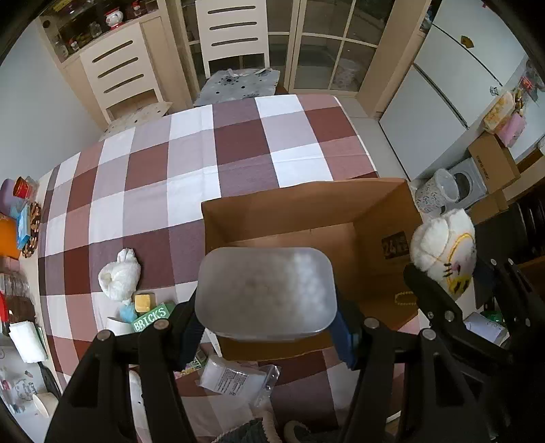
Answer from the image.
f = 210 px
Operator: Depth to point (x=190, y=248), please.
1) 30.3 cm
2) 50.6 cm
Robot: 1) 30.3 cm
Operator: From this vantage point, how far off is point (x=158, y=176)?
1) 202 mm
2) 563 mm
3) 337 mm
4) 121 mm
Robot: 3) 337 mm
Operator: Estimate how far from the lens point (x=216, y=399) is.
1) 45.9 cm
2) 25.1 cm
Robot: 2) 25.1 cm
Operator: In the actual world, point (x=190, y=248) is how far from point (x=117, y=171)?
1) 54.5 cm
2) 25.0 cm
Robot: 2) 25.0 cm
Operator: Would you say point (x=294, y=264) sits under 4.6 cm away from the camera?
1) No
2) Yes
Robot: 1) No
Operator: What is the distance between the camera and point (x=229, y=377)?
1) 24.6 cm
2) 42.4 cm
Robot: 1) 24.6 cm
